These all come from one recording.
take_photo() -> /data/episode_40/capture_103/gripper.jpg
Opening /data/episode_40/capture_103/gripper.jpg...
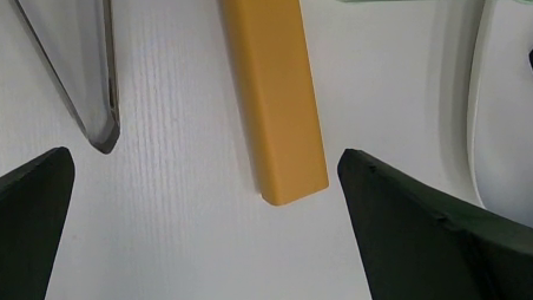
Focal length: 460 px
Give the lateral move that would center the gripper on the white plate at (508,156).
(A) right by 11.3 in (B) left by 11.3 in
A
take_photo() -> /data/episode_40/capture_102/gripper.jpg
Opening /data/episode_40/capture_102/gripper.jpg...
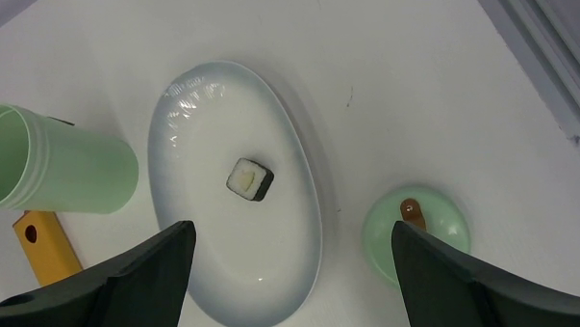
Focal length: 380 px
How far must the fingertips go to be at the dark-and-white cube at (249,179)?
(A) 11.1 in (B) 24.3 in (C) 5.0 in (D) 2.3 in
A
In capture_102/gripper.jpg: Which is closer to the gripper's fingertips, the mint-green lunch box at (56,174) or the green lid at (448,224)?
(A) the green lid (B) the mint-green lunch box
A
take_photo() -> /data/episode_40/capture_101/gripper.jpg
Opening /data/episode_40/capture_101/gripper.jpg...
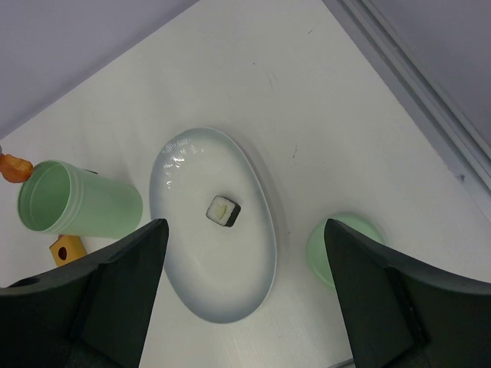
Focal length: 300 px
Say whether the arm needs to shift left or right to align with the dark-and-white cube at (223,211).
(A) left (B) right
A
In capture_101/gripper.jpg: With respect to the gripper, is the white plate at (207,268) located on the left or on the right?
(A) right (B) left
B
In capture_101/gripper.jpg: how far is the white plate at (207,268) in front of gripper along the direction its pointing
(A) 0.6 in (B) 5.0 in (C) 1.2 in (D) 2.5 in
B
